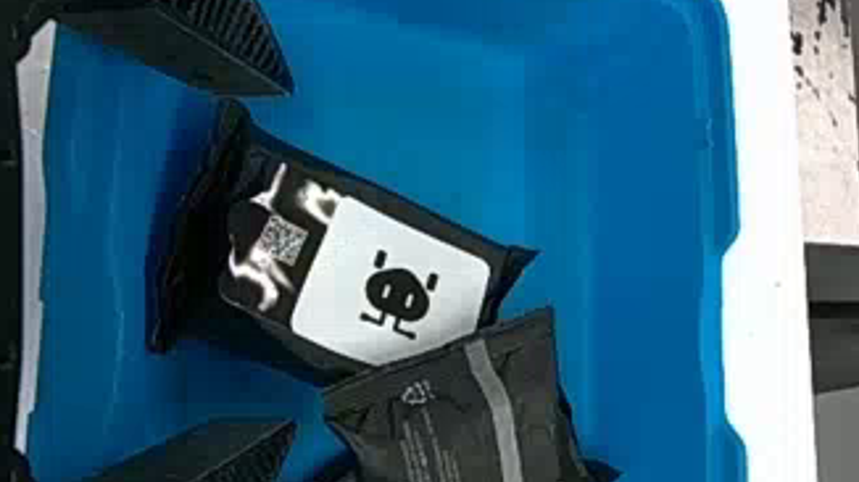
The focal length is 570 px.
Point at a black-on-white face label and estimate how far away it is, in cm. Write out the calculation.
Location: (393, 288)
Edge pixels: (365, 361), (421, 233)
Size in pixels = √((421 − 365)² + (361 − 233)²) = 140 px
Actual size ≈ 5.2 cm
Distance = focal length × actual size / size in pixels = 570 × 5.2 / 140 = 21.2 cm
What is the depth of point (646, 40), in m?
0.265
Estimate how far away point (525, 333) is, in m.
0.214
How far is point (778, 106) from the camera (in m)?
0.402
